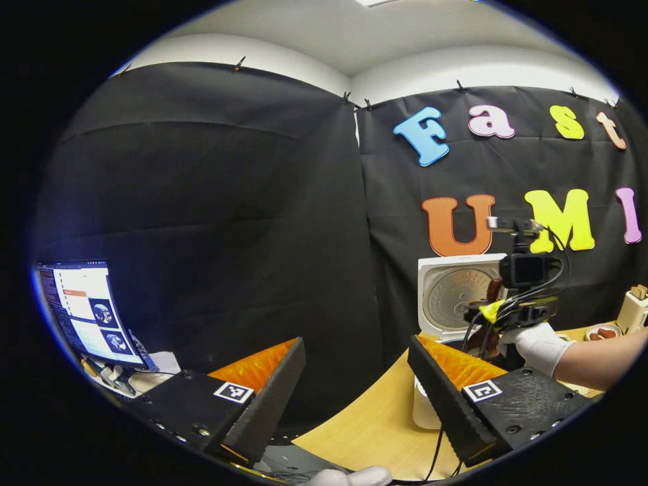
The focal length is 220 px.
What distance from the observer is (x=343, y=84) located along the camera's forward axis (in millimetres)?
1406

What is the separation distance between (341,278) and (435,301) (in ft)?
1.486

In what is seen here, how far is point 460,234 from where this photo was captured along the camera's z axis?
28.69 inches

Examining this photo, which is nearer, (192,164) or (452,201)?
(192,164)

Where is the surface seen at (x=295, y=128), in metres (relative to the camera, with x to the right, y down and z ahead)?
(-0.133, -0.514, 0.747)

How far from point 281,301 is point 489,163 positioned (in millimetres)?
1029

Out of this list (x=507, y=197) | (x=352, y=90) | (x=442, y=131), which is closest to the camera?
(x=507, y=197)

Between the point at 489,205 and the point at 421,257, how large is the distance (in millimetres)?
381

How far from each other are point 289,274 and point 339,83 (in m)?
1.814

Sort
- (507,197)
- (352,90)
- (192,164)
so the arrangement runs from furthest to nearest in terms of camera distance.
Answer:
1. (352,90)
2. (507,197)
3. (192,164)

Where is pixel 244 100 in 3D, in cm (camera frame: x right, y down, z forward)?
(-32.3, -57.6, 57.8)

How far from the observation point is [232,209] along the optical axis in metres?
0.618

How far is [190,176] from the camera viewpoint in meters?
0.518

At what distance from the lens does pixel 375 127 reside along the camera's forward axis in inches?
37.75

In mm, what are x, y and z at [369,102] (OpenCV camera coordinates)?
(219, -931, 988)

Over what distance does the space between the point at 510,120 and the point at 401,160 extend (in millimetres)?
611

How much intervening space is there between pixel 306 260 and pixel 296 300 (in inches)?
6.42

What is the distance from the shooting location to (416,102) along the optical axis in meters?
0.811

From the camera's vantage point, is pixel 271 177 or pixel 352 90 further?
pixel 352 90

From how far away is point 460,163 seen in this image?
729mm

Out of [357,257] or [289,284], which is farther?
[357,257]

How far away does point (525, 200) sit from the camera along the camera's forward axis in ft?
1.785

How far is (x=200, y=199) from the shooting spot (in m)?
0.550
